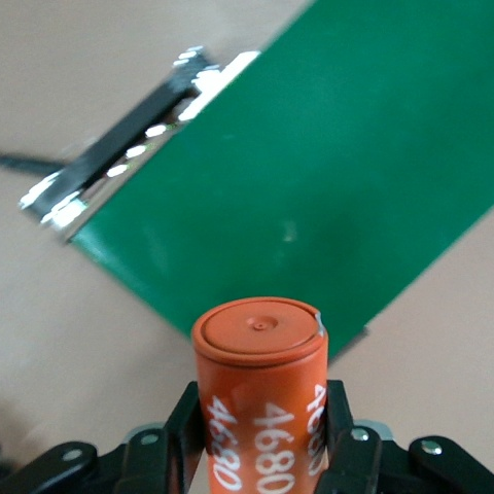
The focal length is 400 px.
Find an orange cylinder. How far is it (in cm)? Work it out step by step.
Pixel: (259, 347)
Opposite edges: (200, 395), (325, 395)
Apparent size = 325 - 200 = 125 px
Actual size: about 4.0 cm
Distance = focal length * actual size / apparent size = 400 * 4.0 / 125 = 12.8 cm
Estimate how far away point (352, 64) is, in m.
0.197
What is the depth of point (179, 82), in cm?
21.3
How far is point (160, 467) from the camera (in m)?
0.097
